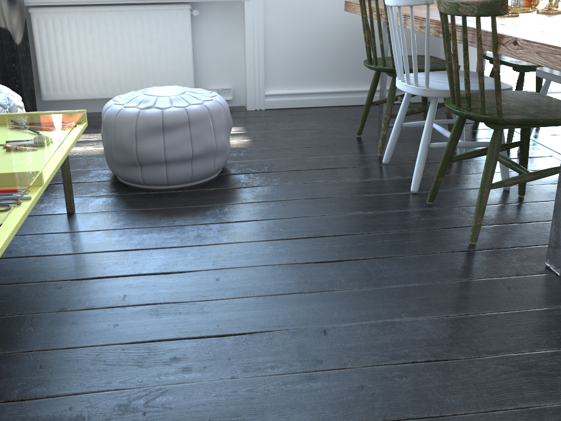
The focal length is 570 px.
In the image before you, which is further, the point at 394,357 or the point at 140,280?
the point at 140,280

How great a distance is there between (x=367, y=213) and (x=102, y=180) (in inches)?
47.7

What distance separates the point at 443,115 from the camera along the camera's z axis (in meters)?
3.64

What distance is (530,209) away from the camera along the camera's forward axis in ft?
7.48

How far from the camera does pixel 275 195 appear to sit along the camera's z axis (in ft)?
7.93

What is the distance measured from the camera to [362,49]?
148 inches

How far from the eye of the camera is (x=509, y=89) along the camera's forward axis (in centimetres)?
229

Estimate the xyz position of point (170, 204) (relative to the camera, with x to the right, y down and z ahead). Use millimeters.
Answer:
(-454, -25, 2343)

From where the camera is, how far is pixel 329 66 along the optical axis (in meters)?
3.78

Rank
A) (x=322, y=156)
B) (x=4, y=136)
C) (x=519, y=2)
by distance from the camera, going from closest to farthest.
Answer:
(x=519, y=2) < (x=322, y=156) < (x=4, y=136)

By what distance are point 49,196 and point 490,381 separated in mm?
1861

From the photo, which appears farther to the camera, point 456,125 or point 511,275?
point 456,125

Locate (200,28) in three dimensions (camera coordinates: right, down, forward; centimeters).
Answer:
(-53, -121, 366)

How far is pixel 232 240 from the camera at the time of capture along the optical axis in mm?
2037

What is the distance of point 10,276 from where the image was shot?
1.81 m

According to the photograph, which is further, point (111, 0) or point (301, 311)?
point (111, 0)

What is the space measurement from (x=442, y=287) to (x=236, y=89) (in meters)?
2.49

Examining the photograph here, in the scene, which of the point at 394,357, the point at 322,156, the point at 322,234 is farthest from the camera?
the point at 322,156

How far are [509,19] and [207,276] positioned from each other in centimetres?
155

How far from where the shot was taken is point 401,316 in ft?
5.32

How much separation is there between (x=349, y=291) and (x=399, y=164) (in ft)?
3.90

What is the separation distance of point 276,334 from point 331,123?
7.01 feet

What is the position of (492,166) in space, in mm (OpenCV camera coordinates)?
(716, -149, 1934)
